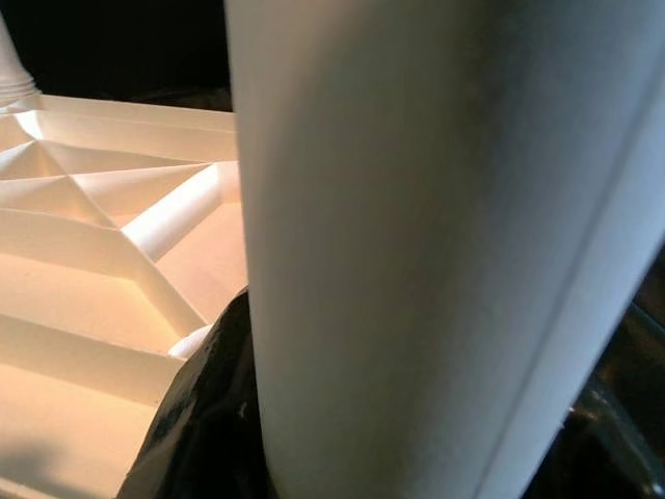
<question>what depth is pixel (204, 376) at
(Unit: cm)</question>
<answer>Approximately 6.2 cm.</answer>
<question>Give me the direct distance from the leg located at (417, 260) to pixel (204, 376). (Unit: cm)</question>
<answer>Approximately 3.7 cm.</answer>
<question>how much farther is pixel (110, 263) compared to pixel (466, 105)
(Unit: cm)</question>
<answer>Approximately 17.0 cm.</answer>
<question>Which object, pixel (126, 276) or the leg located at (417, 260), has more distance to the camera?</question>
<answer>Pixel (126, 276).</answer>
